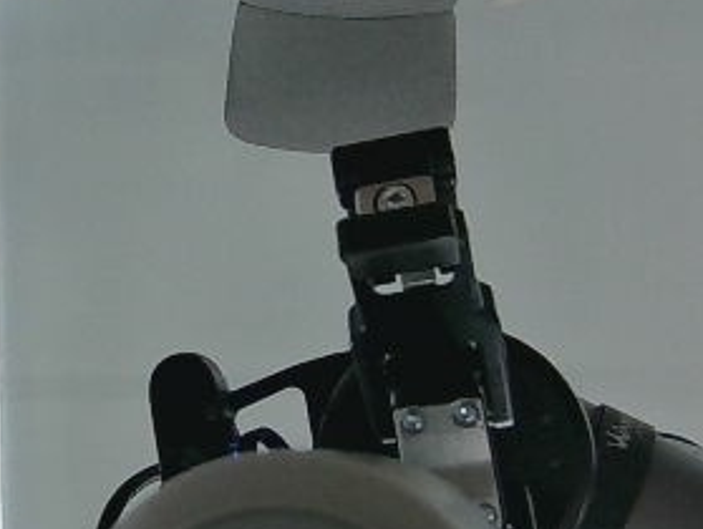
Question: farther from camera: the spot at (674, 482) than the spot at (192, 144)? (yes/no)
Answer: No.

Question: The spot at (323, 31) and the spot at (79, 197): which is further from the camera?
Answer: The spot at (79, 197).

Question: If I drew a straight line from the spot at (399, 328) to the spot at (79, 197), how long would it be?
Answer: ~224 centimeters.

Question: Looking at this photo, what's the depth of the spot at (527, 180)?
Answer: ~249 centimeters.

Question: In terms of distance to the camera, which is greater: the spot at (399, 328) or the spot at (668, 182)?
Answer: The spot at (668, 182).

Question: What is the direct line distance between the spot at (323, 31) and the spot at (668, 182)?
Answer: ~84 centimeters.

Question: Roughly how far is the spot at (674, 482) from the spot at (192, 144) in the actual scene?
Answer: ~209 centimeters.

